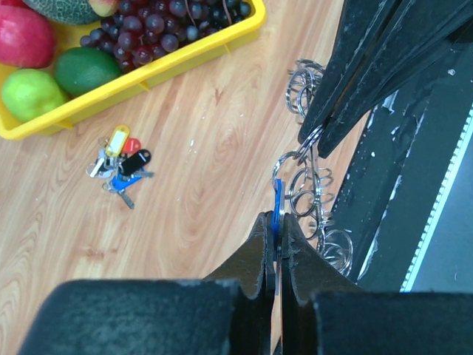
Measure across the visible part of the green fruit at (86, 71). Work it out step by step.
Actual size: about 5.6 cm
Edges: (74, 47), (95, 88)
Apparent size = sqrt((95 - 74)^2 + (88 - 47)^2) = 46 px
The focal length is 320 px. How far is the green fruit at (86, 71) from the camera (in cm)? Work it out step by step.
Distance from the camera = focal length * actual size / apparent size = 320 * 5.6 / 46 = 39.0 cm
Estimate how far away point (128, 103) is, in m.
0.454
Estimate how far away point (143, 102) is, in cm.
45.3
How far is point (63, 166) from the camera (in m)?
0.456
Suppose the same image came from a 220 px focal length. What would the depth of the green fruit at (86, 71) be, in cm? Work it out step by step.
Distance from the camera = focal length * actual size / apparent size = 220 * 5.6 / 46 = 26.8 cm
